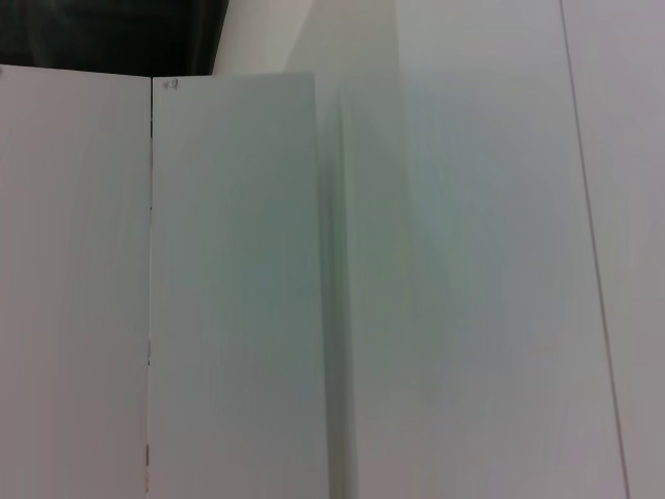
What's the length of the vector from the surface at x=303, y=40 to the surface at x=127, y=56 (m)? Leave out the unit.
3.09
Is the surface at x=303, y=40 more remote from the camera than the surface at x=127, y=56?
no
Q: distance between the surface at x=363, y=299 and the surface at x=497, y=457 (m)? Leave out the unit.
0.50
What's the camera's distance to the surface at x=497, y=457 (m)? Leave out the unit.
0.71
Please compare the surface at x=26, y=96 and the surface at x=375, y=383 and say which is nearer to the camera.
surface at x=375, y=383
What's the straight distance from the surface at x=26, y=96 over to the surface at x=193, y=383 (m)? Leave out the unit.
0.72
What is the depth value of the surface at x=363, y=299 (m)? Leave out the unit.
1.18
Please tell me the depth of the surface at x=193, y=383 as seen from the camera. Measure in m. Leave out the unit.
1.31
